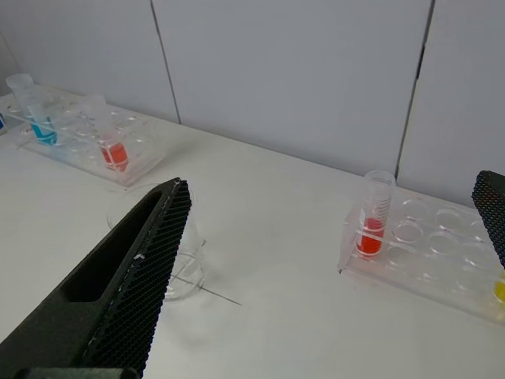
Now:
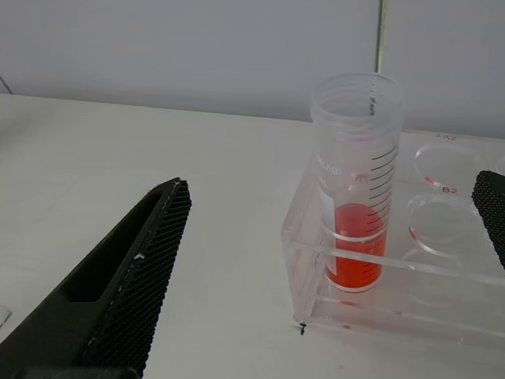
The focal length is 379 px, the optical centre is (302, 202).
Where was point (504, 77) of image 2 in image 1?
[467, 169]
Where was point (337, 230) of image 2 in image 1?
[365, 225]
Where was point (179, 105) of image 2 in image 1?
[283, 148]
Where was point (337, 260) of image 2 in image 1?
[362, 238]
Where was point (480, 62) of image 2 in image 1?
[455, 160]
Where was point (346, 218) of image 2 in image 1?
[370, 220]
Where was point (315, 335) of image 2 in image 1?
[347, 277]
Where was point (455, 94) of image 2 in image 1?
[441, 173]
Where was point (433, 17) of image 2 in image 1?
[432, 133]
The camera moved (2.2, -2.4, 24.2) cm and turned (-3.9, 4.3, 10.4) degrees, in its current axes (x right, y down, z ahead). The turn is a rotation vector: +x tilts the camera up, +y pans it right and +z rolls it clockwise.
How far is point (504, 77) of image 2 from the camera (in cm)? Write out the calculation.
In image 1: (467, 169)
Lens distortion: small
Corrected for the turn = (467, 169) rotated by (3.9, -4.3, -10.4) degrees = (425, 118)
Parallax in x = 425 − 504 = -79 px
Pixels from centre = 425 − 302 = 123 px
Depth = (focal length × move right − pixels from centre × move ahead) ÷ parallax = (379 × 2.2 − 123 × 24.2) ÷ (-79) = (833.8 − 2976.6) ÷ (-79) = -2142.8 ÷ (-79) = 27.1 cm
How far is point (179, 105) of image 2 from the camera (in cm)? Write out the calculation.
In image 1: (283, 148)
Lens distortion: small
Corrected for the turn = (283, 148) rotated by (3.9, -4.3, -10.4) degrees = (242, 128)
Parallax in x = 242 − 179 = 63 px
Pixels from centre = 242 − 302 = -60 px
Depth = (focal length × move right − pixels from centre × move ahead) ÷ parallax = (379 × 2.2 − (-60) × 24.2) ÷ 63 = (833.8 − (-1452)) ÷ 63 = 2285.8 ÷ 63 = 36.3 cm
